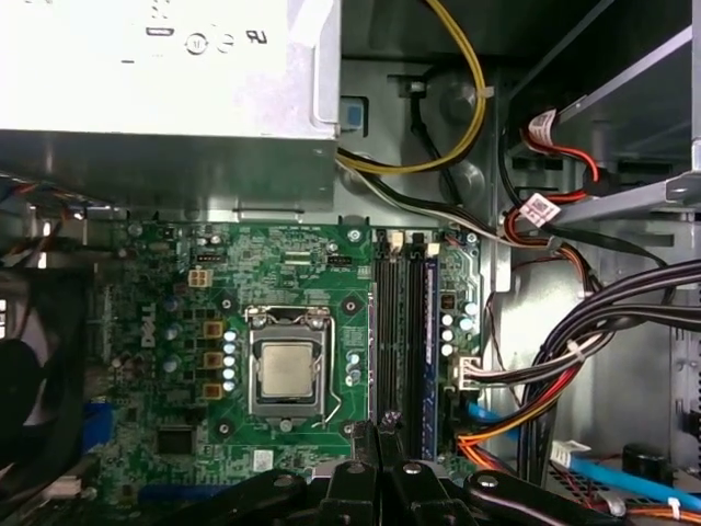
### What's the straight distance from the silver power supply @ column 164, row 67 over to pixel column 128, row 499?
0.246 m

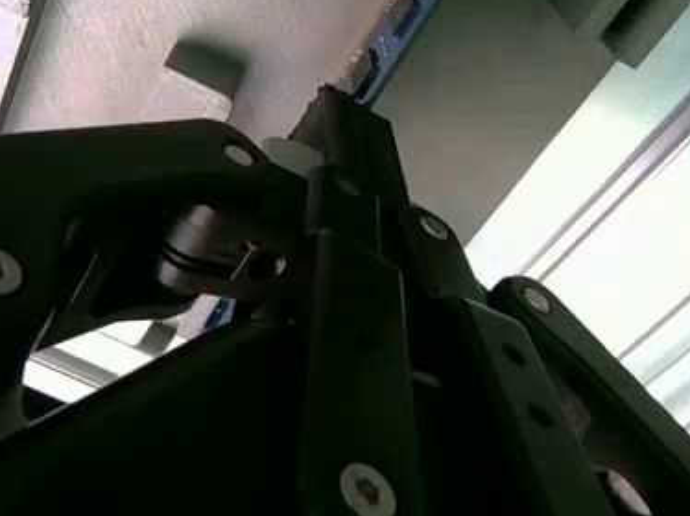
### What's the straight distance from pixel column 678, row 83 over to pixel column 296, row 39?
0.091 m

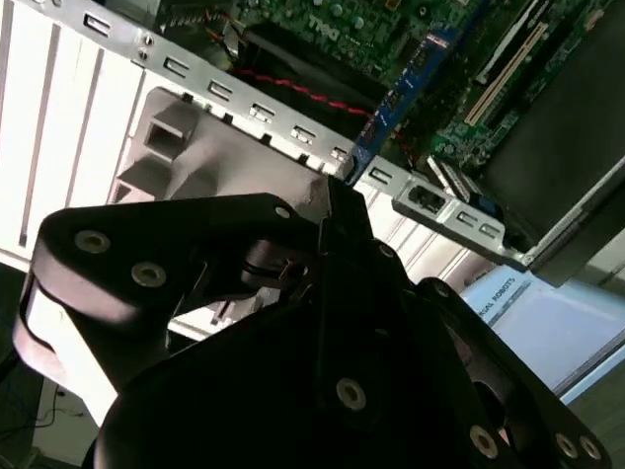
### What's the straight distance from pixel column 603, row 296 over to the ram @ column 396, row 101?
0.393 m

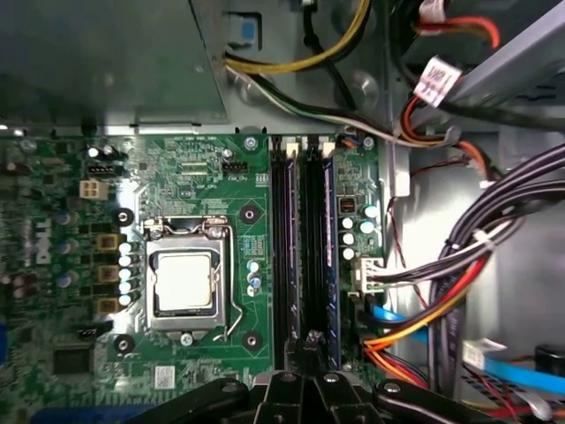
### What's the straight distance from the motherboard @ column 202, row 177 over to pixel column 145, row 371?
0.120 m

